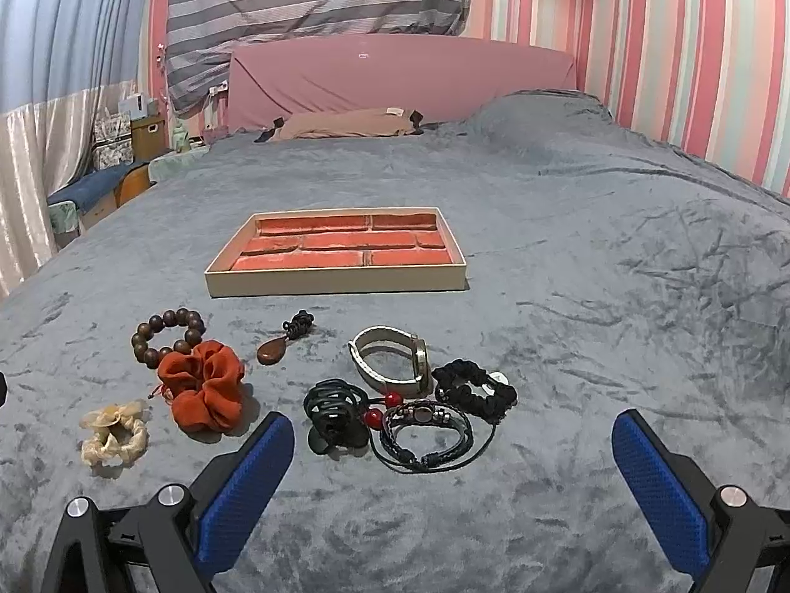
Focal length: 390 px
Suppose a fan blew on the orange scrunchie from the side that faces away from the centre of the picture. Which way would it get pushed, left or right? Answer: Right
Would turning the camera to the right make the orange scrunchie drift toward the edge of the frame? Answer: Yes
